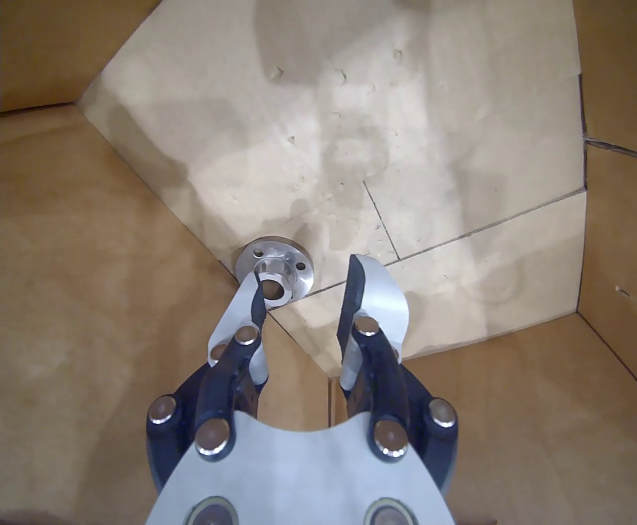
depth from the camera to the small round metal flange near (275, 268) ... 6.7 inches
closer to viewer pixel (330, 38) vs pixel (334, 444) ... pixel (334, 444)
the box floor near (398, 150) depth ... 5.3 inches
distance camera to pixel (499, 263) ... 6.9 inches
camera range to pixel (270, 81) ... 4.7 inches
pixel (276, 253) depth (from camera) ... 6.9 inches
